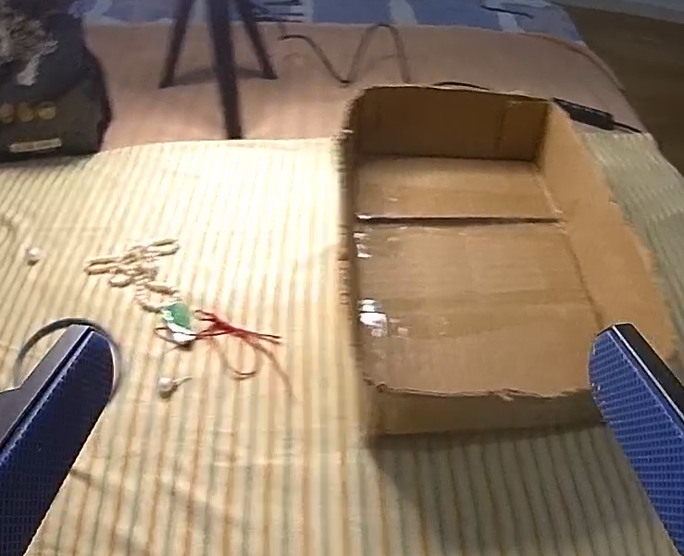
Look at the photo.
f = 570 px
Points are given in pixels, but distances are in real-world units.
The distance separating the spot at column 483, row 159 and the spot at column 420, row 352 is roughly 8.0 in.
The distance separating the spot at column 516, row 407 and the spot at column 530, row 474 is roughly 2.2 in.
The distance separating the spot at column 449, row 310 and the spot at column 437, row 439 is roughly 3.4 in.
In camera coordinates, the spot at column 483, row 159 has a depth of 17.9 in.
The distance between the lens and the spot at column 449, row 310 is 13.8 in.
The z-distance from the camera to the spot at column 420, row 352 is 12.9 in.
Seen from the camera, of the spot at column 437, row 439 and the spot at column 516, row 407 the further one is the spot at column 437, row 439.
Relative to the camera, the spot at column 682, row 73 sits at a depth of 53.2 in.
